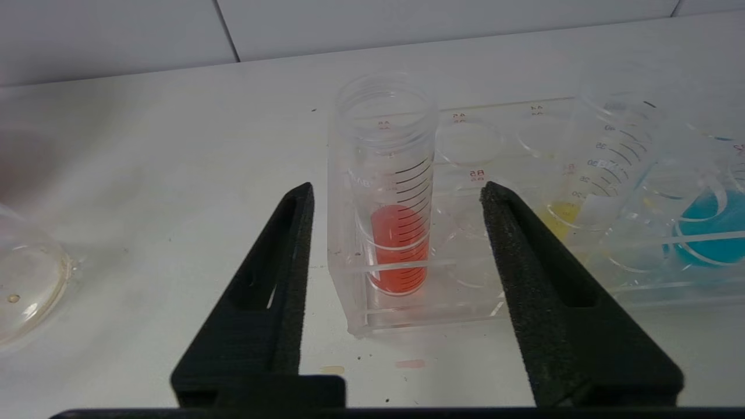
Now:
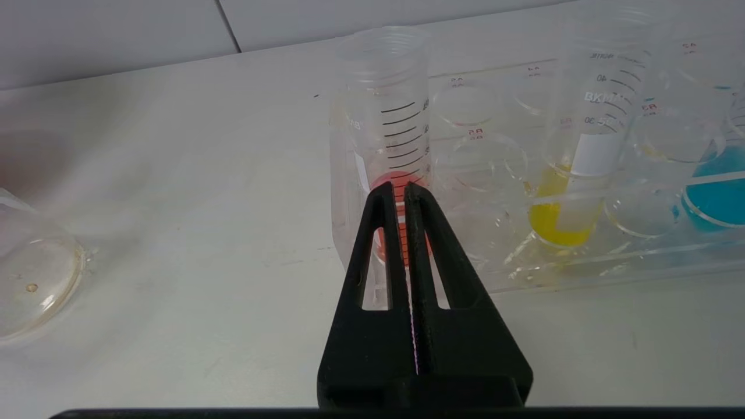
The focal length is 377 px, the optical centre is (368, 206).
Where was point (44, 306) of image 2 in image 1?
[26, 315]
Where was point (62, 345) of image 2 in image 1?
[42, 359]
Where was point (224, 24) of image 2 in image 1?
[225, 33]
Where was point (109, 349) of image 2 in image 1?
[91, 364]
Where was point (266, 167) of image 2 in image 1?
[261, 181]
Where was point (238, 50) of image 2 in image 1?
[238, 59]
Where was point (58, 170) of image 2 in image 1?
[48, 173]
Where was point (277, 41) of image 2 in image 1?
[278, 52]
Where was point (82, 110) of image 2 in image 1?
[76, 112]
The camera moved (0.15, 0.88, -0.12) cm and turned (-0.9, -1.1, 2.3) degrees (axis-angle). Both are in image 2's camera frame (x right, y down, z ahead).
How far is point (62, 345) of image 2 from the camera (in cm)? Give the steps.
Same point in image 1: (42, 359)
Lens distortion: small
With the camera's turn undone = (42, 359) rotated by (0.9, 1.1, -2.3) degrees = (63, 362)
Parallax in y = 362 − 345 = 17 px
Pixels from centre = 362 − 206 = 156 px
Depth = (focal length × move down − pixels from centre × move ahead) / parallax = (377 × 0.88 − 156 × (-0.12)) / 17 = (331.76 − (-18.72)) / 17 = 350.48 / 17 = 20.6 cm
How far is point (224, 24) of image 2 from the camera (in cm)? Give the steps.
Same point in image 1: (225, 33)
Lens distortion: small
With the camera's turn undone = (225, 33) rotated by (0.9, 1.1, -2.3) degrees = (225, 33)
Parallax in y = 33 − 24 = 9 px, too small to triangulate
Depth ≈ 33.2 cm
